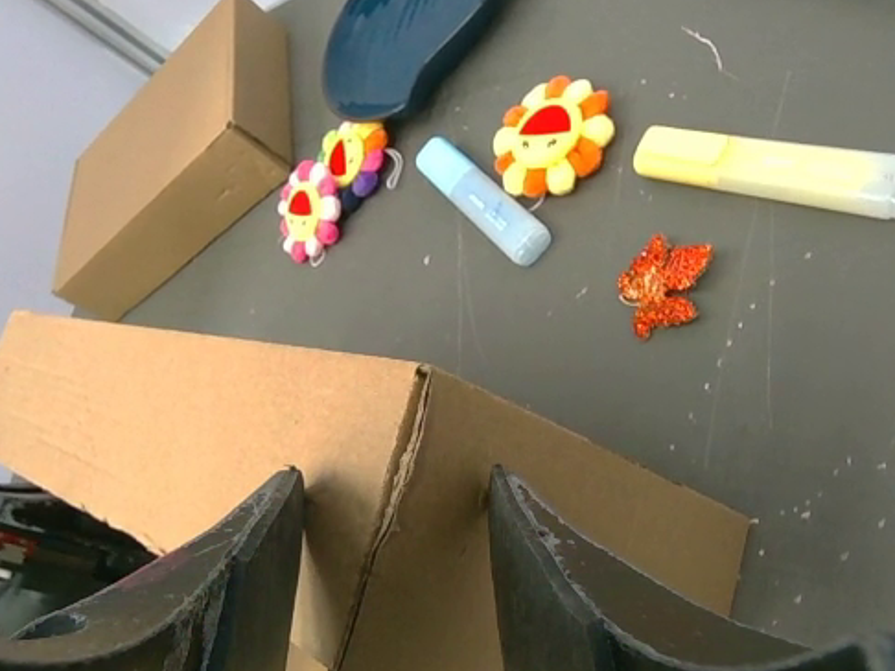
measured depth of the yellow highlighter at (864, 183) - 261 millimetres
L/R offset from the fingertips to the yellow highlighter - Right 168 millimetres
